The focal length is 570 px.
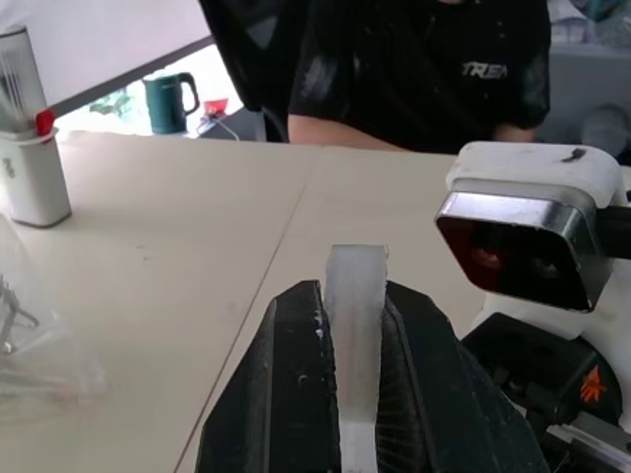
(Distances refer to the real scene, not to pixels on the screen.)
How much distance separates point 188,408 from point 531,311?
257mm

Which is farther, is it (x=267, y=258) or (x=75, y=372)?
(x=267, y=258)

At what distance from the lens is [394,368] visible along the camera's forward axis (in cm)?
7.5

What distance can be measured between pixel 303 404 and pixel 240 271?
0.462m

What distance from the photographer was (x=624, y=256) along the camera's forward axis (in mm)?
152

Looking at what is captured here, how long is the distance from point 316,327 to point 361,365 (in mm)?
14

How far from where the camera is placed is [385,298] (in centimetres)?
9.0

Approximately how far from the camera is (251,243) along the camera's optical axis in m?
0.563

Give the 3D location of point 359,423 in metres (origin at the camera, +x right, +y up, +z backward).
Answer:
(0.007, -0.031, -0.094)

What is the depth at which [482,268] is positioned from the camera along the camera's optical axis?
18.2cm

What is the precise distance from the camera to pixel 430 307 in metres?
0.087

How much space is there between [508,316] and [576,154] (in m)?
0.067

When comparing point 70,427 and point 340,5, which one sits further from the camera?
point 340,5

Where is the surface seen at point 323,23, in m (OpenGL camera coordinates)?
(0.012, 0.341, -0.926)

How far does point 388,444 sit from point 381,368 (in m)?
0.012

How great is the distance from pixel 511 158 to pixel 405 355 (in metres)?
0.111

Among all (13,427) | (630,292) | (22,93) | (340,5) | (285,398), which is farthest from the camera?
(340,5)

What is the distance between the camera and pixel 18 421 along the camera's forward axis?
1.191ft

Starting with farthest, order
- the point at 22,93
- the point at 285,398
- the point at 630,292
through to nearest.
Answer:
the point at 22,93 → the point at 630,292 → the point at 285,398

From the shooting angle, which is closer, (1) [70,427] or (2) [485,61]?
(1) [70,427]

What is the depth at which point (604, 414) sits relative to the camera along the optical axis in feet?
0.578

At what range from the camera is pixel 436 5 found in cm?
90.6

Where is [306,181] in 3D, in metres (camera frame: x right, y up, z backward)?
(-0.012, 0.066, -0.694)
